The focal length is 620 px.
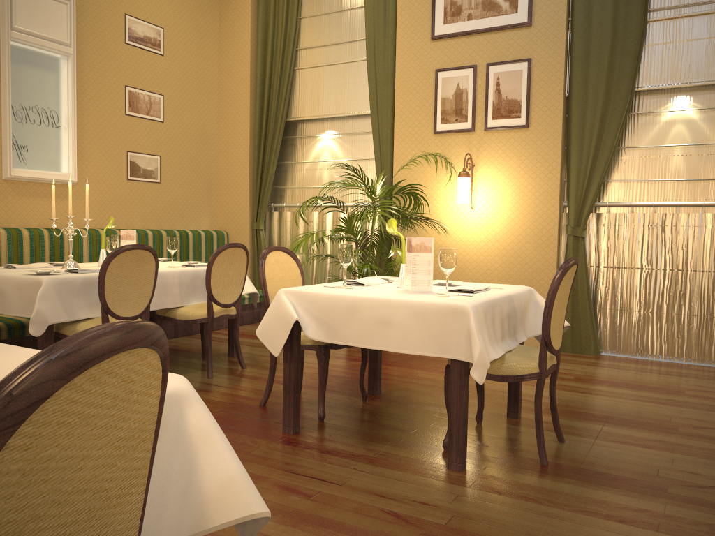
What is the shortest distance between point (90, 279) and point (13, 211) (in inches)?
80.1

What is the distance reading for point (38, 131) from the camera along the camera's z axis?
18.1 ft

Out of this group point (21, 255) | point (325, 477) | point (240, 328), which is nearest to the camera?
point (325, 477)

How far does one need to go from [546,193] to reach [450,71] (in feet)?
4.95

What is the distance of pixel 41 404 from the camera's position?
1.90 ft

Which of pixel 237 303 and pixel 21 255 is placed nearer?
pixel 237 303

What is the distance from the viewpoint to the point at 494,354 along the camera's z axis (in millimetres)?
2774

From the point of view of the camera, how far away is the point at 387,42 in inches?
247

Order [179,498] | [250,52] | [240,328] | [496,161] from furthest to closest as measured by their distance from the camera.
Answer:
[250,52] → [240,328] → [496,161] → [179,498]

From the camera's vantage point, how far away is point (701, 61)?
5.01m

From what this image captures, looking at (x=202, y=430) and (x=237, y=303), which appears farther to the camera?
(x=237, y=303)

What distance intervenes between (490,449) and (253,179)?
496 centimetres

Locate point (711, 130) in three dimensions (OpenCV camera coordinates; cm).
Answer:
(291, -113, 508)

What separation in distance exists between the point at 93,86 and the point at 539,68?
416 centimetres

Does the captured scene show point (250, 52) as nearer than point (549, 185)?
No

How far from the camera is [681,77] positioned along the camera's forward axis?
5.09 meters

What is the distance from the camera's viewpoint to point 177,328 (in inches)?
232

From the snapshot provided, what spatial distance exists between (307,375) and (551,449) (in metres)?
1.96

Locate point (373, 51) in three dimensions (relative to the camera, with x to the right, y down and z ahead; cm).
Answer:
(17, -222, 635)

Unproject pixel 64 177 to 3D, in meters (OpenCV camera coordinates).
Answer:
(-2.66, -0.82, 5.62)

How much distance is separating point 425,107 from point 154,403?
5.58m

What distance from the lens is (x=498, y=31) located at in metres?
5.69

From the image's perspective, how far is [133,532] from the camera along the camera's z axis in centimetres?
88
